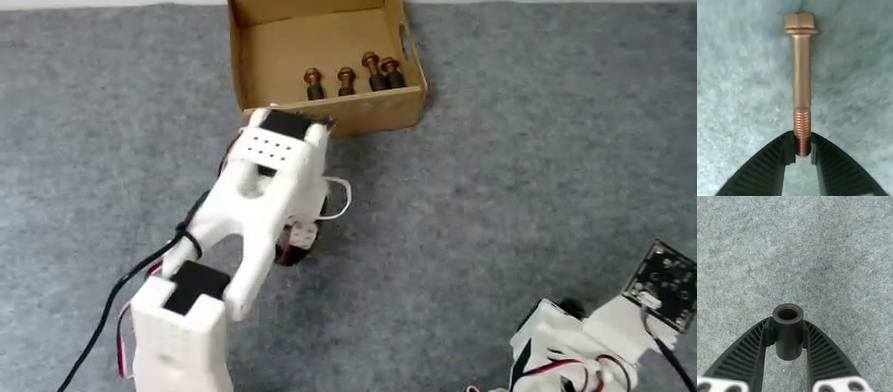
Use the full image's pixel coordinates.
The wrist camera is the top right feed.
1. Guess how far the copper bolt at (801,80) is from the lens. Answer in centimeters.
10.7 cm
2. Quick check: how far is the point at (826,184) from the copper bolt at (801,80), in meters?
0.051 m
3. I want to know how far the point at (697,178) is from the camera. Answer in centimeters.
21.1 cm
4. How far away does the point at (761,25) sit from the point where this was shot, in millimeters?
114 mm
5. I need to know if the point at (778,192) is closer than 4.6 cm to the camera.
no
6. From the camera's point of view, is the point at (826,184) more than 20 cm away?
no
